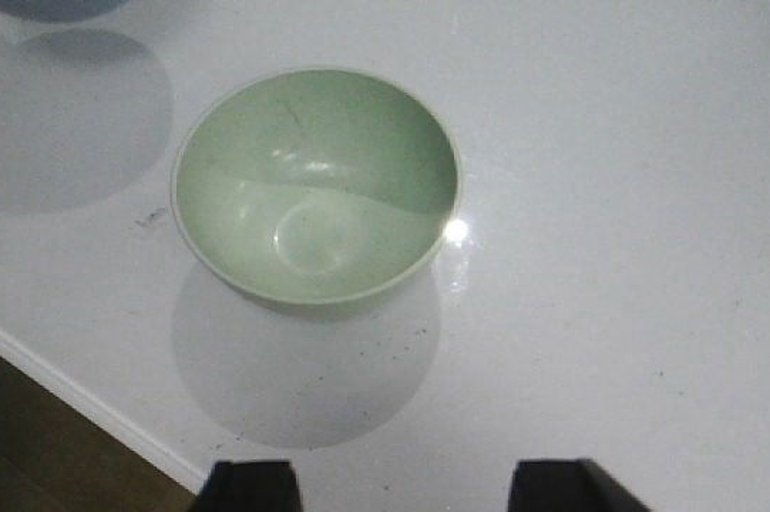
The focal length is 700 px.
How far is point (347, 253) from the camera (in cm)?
37.3
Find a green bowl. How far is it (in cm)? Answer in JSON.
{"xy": [315, 181], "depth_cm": 38.0}
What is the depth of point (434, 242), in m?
0.303
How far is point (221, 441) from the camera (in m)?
0.334
